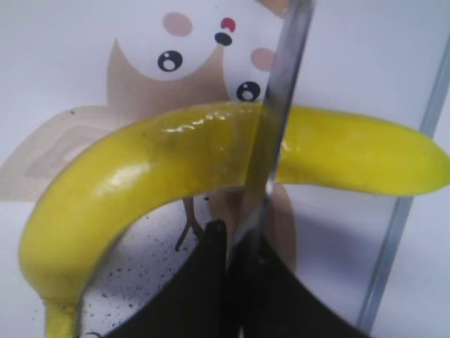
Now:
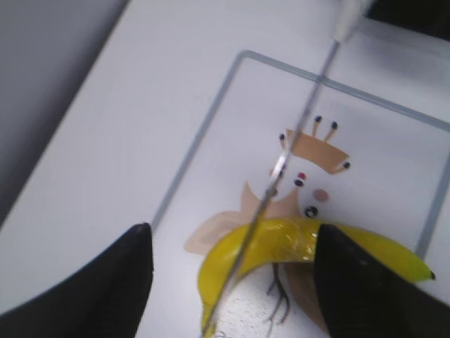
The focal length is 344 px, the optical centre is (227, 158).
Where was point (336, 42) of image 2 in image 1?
out of view
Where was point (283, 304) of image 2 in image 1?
hidden
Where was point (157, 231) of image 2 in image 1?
out of view
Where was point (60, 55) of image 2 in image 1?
out of view
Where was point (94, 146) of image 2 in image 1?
out of view
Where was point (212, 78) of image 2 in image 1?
out of view
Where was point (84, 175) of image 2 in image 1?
out of view
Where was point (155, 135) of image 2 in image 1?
out of view
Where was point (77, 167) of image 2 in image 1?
out of view
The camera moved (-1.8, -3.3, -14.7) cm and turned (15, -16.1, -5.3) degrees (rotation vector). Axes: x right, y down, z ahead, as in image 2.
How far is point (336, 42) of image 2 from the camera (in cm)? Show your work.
Same point in image 1: out of view, so can't triangulate
Depth by eye ≈ 33.7 cm
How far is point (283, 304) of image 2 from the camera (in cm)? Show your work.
Same point in image 1: hidden, so can't triangulate
Depth by eye ≈ 28.5 cm
